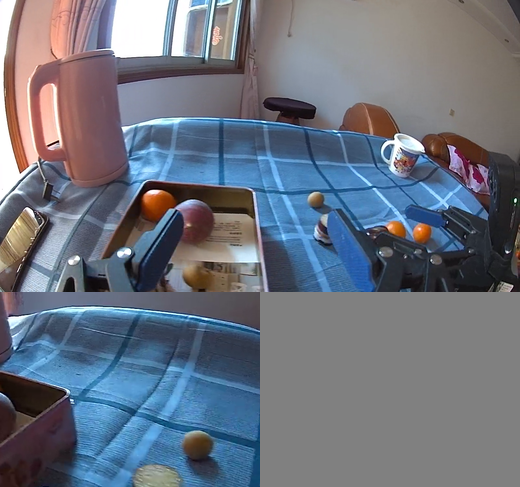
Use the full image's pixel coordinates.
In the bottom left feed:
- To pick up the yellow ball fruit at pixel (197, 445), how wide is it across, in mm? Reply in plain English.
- The estimated width of the yellow ball fruit at pixel (197, 445) is 27 mm.
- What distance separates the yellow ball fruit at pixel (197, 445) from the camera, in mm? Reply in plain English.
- The yellow ball fruit at pixel (197, 445) appears at a camera distance of 246 mm.
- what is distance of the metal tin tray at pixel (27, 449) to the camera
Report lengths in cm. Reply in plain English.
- In this image, the depth of the metal tin tray at pixel (27, 449) is roughly 21.2 cm.
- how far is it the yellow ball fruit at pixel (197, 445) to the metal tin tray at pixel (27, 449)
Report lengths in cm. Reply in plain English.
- The distance separating the yellow ball fruit at pixel (197, 445) and the metal tin tray at pixel (27, 449) is roughly 14.1 cm.
